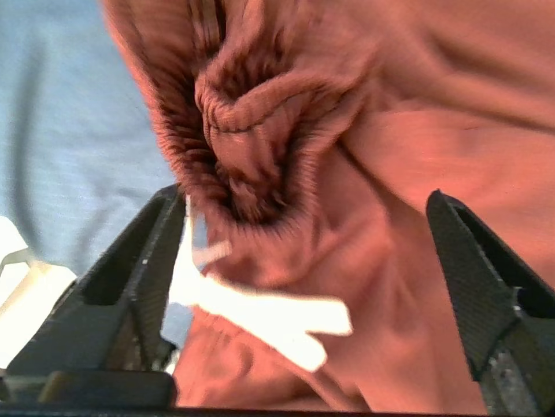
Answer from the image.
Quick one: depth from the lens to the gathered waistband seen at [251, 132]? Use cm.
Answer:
16.2 centimetres
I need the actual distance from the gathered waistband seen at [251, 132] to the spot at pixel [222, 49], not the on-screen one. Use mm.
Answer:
44 millimetres
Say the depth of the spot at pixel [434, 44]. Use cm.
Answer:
18.7 centimetres
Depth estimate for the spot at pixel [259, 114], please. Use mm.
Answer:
160 millimetres
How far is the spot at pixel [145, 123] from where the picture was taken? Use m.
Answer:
0.231 metres
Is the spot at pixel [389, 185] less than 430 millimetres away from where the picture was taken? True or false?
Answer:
true
